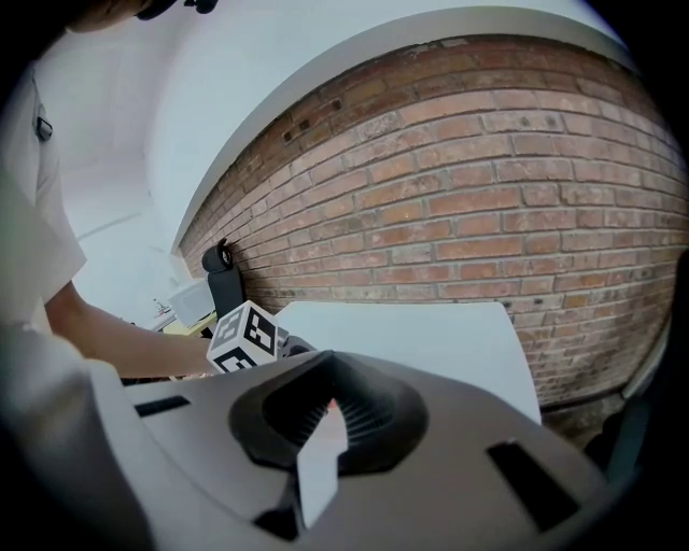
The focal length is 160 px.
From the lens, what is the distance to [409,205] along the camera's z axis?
371mm

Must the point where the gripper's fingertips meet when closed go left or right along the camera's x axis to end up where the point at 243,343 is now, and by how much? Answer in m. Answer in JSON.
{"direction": "left", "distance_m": 0.097}

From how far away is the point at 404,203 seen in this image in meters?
0.38

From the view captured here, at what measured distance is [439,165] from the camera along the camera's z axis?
29.9 centimetres

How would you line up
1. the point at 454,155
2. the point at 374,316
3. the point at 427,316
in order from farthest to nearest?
1. the point at 374,316
2. the point at 427,316
3. the point at 454,155

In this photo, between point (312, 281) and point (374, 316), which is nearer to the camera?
point (374, 316)

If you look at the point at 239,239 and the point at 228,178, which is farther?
the point at 239,239

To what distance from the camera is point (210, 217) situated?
83.4 centimetres

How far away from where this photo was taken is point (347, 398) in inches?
3.49

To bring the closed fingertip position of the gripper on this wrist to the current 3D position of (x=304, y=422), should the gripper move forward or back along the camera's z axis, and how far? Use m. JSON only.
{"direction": "back", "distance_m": 0.033}

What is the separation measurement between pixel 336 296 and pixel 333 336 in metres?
0.18

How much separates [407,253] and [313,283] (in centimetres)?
37.1

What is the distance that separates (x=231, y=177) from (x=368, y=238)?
27.54 inches

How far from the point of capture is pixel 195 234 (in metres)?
1.06

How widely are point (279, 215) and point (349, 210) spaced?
290mm

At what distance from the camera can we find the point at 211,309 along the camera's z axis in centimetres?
94.0

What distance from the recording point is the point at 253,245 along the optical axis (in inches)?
28.53

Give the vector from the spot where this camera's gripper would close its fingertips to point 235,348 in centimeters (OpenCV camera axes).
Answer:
(-10.6, 2.5, 3.9)

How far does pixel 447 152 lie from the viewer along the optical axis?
0.912 ft

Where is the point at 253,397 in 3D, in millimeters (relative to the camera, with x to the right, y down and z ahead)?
(-36, 50, 52)

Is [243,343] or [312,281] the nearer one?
[243,343]

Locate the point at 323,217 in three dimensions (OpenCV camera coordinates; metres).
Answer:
(-0.060, -0.178, 0.497)

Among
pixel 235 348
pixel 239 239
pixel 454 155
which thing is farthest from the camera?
pixel 239 239

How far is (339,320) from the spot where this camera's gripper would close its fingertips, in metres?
0.43

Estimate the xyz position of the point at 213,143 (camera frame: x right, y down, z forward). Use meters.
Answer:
(-0.452, -0.459, 0.388)

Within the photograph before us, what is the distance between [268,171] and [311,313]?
56.0 centimetres

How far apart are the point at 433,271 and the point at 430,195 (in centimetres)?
19.9
